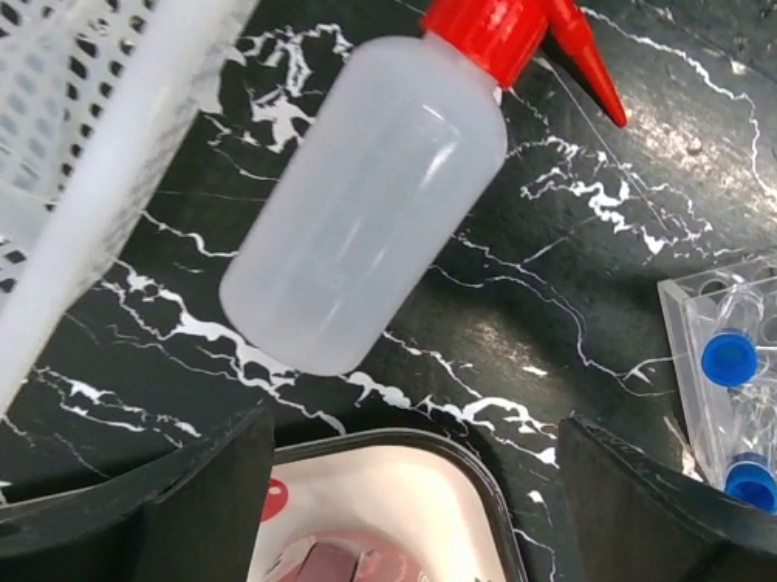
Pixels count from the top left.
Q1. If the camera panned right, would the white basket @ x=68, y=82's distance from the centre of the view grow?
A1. Yes

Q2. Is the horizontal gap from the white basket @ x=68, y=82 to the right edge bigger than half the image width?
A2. Yes

